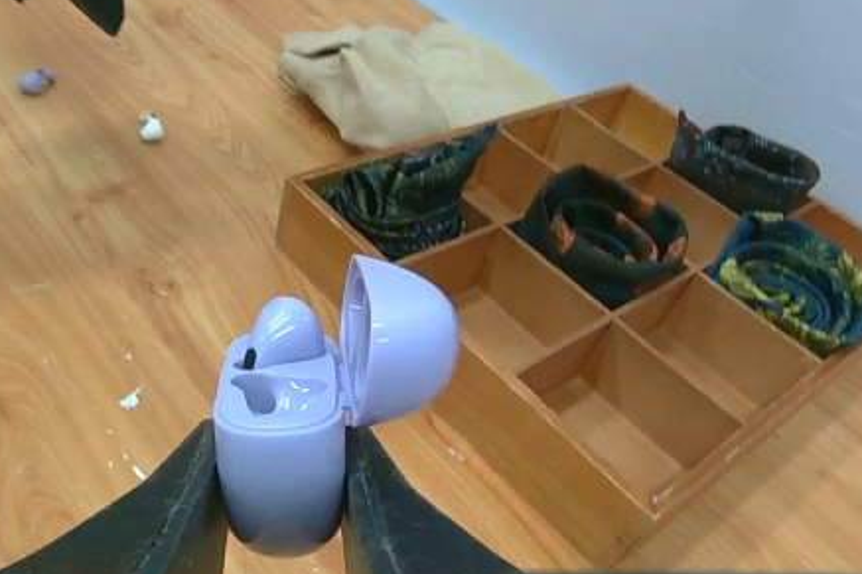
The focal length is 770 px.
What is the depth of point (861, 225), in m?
0.52
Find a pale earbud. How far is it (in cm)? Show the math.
Pixel: (288, 336)
Opposite edges: (250, 336), (320, 324)
Span in the image = √((320 - 250)² + (336 - 324)²) = 71 px
Actual span ≈ 1.3 cm
Depth = focal length · actual span / span in the image = 770 · 1.3 / 71 = 14.1 cm
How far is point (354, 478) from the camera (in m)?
0.11
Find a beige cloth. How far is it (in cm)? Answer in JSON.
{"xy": [389, 85], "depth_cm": 52.6}
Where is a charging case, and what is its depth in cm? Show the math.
Pixel: (283, 417)
Opposite edges: (227, 511), (410, 271)
Span in the image = √((410 - 227)² + (511 - 271)²) = 302 px
Actual span ≈ 4.7 cm
Depth = focal length · actual span / span in the image = 770 · 4.7 / 302 = 12.0 cm
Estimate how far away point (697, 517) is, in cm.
37.7
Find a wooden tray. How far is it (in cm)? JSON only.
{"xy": [608, 415], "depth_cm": 41.2}
